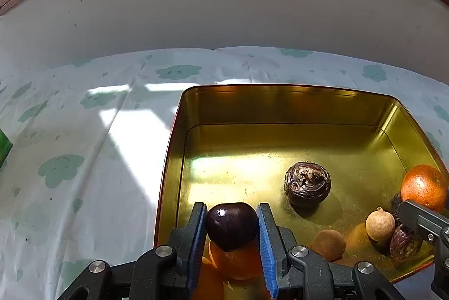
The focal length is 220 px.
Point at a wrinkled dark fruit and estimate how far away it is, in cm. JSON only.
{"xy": [232, 225], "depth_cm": 10.5}
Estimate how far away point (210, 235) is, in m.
0.110
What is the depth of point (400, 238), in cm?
11.8
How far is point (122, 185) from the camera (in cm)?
18.2
